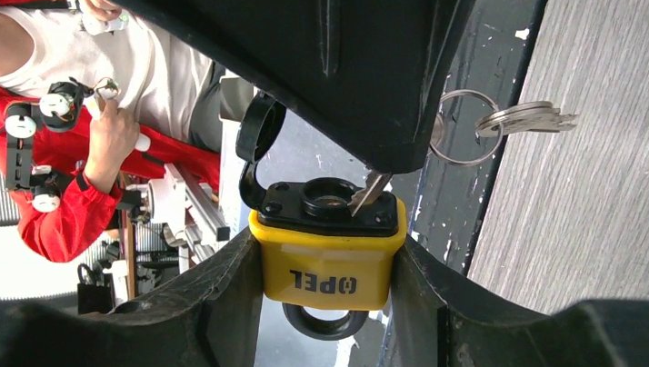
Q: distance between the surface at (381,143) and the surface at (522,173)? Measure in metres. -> My estimate is 0.201m.
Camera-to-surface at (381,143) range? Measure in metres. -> The depth is 0.092m.
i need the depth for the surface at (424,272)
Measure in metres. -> Estimated at 0.097m.
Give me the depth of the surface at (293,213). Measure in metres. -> Roughly 0.121m.
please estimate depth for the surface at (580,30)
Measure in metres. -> The depth is 0.221m.
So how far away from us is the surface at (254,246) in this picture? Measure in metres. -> That's 0.121m.
